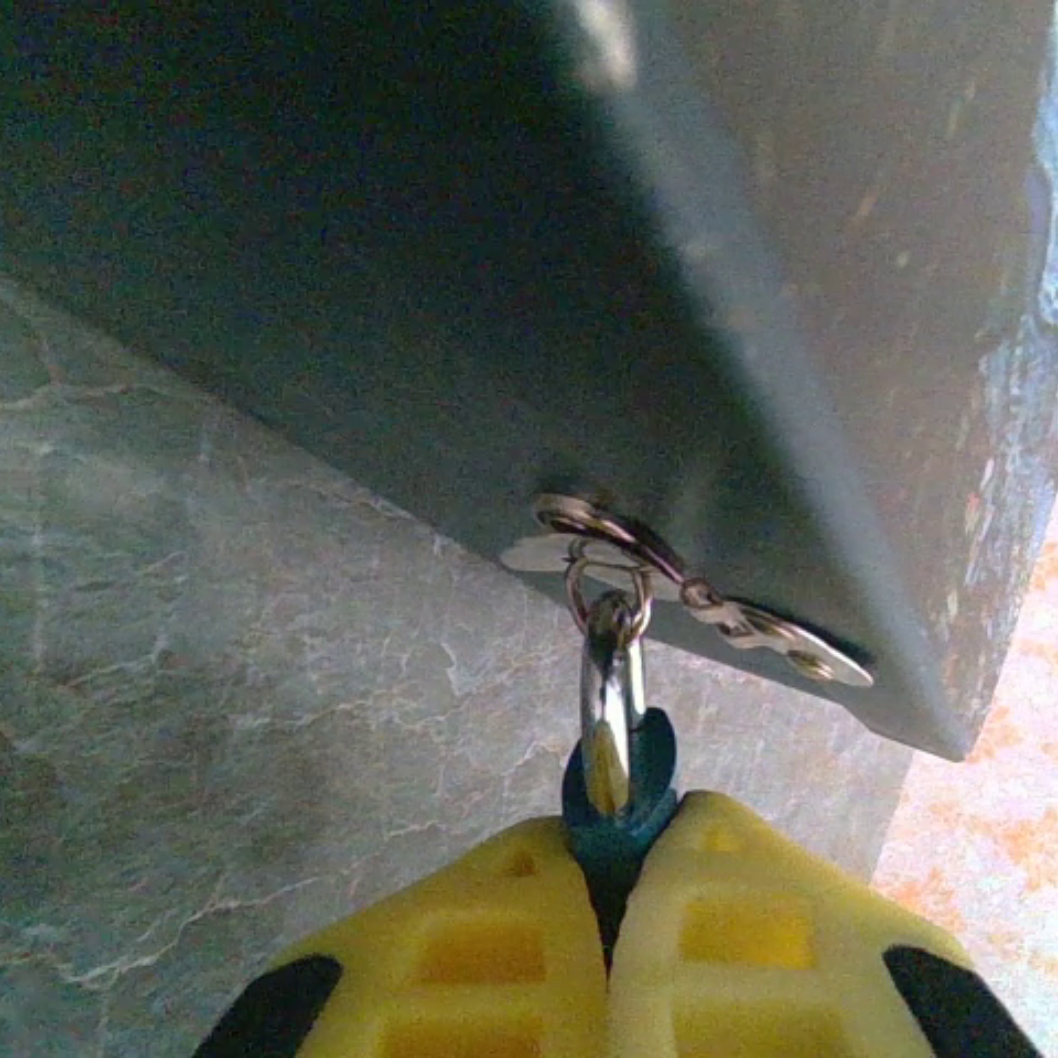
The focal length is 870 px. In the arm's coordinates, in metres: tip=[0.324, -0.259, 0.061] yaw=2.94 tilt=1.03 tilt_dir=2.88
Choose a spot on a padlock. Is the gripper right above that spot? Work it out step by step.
Padlock: pixel (618, 807)
Where the gripper would land: (305, 704)
Gap right in the image ≈ -0.006 m, after correcting for the viewing angle (in raw pixels, the point is right of the landing spot)
Gap up in the image ≈ 0.014 m, after correcting for the viewing angle (in raw pixels, the point is below the landing spot)
Image right, in the arm's axes = (cos(yaw), sin(yaw)) = (cos(2.94), sin(2.94)) = (-0.980, 0.200)
Image up, in the arm's axes = (-sin(yaw), cos(yaw)) = (-0.200, -0.980)
Move = gap right * image right + gap up * image up = -0.006 * (-0.980, 0.200) + 0.014 * (-0.200, -0.980) = (0.003, -0.015) m
New position = tip + move = (0.324, -0.259) + (0.003, -0.015) = (0.327, -0.274) m
Length of the move = sqrt(0.003^2 + (-0.015)^2) = 0.015 m
Lined up (within 0.02 m)? 0.015 < 0.02, so yes
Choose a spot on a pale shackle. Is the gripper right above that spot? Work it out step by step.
Pale shackle: pixel (613, 673)
Where the gripper would land: (305, 704)
Gap right in the image ≈ -0.001 m
Gap up in the image ≈ 0.025 m
Image right, in the arm's axes = (cos(yaw), sin(yaw)) = (cos(2.94), sin(2.94)) = (-0.980, 0.200)
Image up, in the arm's axes = (-sin(yaw), cos(yaw)) = (-0.200, -0.980)
Move = gap right * image right + gap up * image up = -0.001 * (-0.980, 0.200) + 0.025 * (-0.200, -0.980) = (-0.004, -0.025) m
New position = tip + move = (0.324, -0.259) + (-0.004, -0.025) = (0.320, -0.284) m
Length of the move = sqrt((-0.004)^2 + (-0.025)^2) = 0.025 m
Lined up (within 0.02 m)? 0.025 >= 0.02, so no
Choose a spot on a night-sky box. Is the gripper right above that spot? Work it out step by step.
Night-sky box: pixel (569, 265)
Where the gripper would land: (305, 704)
Gap right in the image ≈ -0.019 m, after correcting for the viewing angle (in raw pixels, the point is right of the landing spot)
Gap up in the image ≈ 0.067 m
Image right, in the arm's axes = (cos(yaw), sin(yaw)) = (cos(2.94), sin(2.94)) = (-0.980, 0.200)
Image up, in the arm's axes = (-sin(yaw), cos(yaw)) = (-0.200, -0.980)
Move = gap right * image right + gap up * image up = -0.019 * (-0.980, 0.200) + 0.067 * (-0.200, -0.980) = (0.005, -0.069) m
New position = tip + move = (0.324, -0.259) + (0.005, -0.069) = (0.329, -0.328) m
Length of the move = sqrt(0.005^2 + (-0.069)^2) = 0.069 m
Lined up (within 0.02 m)? 0.069 >= 0.02, so no
